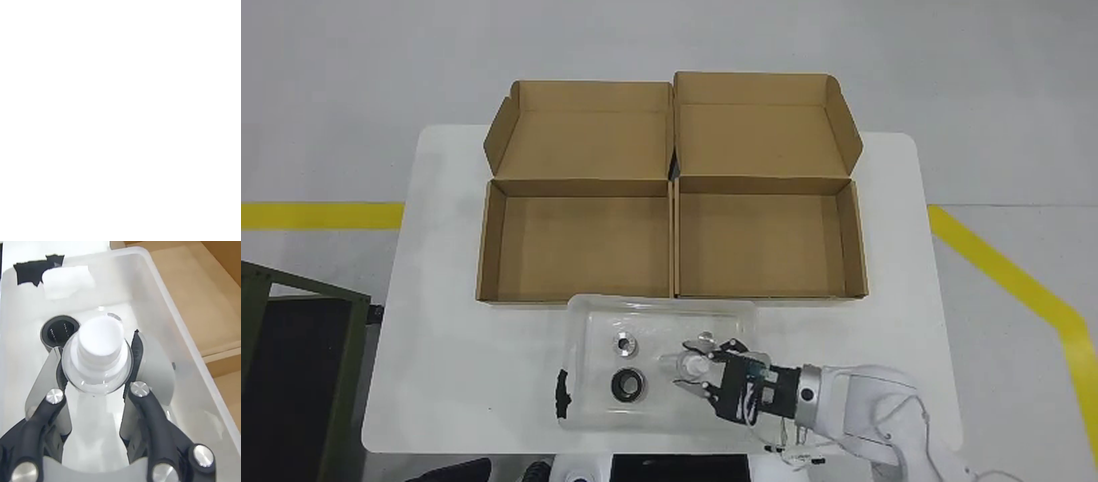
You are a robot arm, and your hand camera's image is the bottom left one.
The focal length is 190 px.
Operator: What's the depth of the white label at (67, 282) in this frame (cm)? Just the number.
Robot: 26.6
